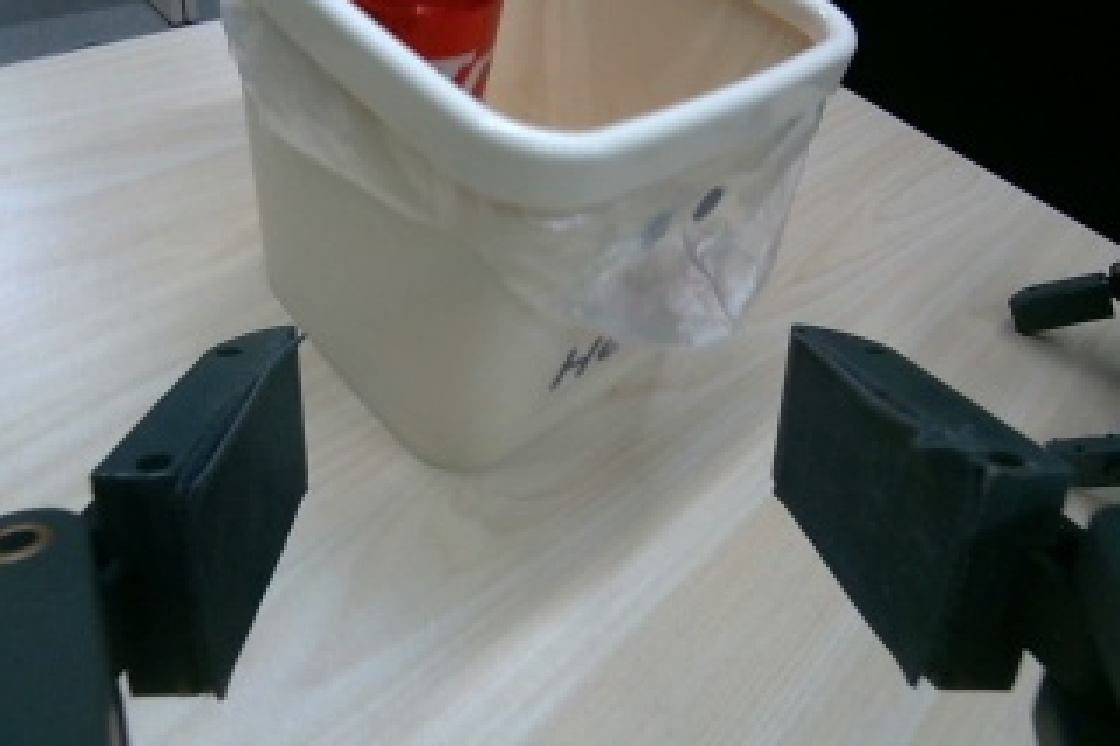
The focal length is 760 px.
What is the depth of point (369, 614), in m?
0.24
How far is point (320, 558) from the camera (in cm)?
24.8
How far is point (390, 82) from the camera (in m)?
0.18
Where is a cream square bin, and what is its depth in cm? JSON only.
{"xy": [484, 229], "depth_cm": 18.5}
